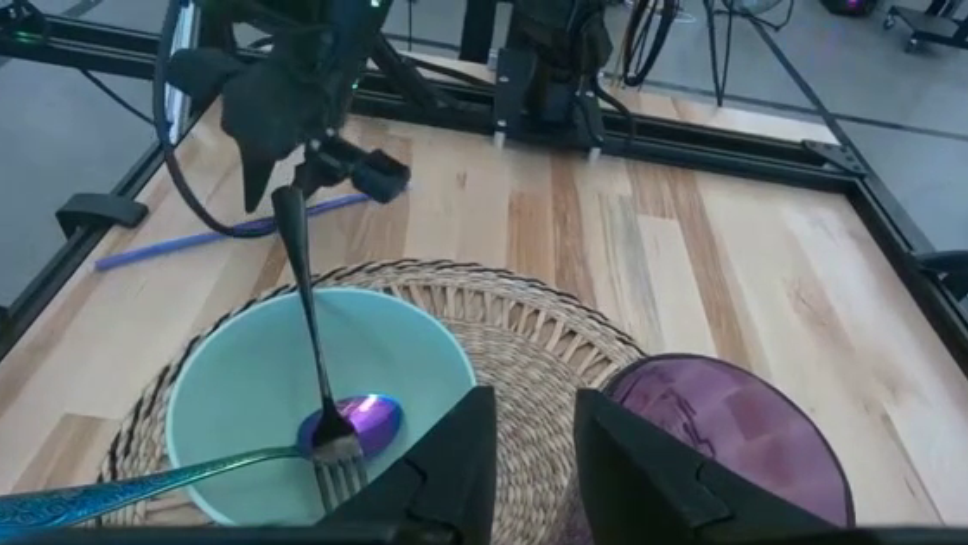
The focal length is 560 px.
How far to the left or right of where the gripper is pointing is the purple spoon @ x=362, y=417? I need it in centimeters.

left by 8.0

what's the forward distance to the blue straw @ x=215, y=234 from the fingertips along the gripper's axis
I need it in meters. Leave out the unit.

0.360

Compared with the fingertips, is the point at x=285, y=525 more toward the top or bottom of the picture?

bottom

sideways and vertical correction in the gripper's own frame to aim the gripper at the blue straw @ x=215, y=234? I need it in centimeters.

left by 23.3; down by 4.3

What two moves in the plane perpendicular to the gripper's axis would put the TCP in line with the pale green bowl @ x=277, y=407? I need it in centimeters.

left by 12.8; down by 10.5

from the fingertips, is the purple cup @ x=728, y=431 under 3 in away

no

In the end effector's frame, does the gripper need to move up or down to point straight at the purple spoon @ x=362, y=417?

down

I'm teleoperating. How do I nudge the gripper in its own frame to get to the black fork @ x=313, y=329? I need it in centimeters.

left by 10.7; down by 6.3; forward by 19.8

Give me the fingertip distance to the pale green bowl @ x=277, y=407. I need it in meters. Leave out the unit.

0.248

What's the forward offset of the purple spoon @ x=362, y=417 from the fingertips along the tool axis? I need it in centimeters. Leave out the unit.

18.5

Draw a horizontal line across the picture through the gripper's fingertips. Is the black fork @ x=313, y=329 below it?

no

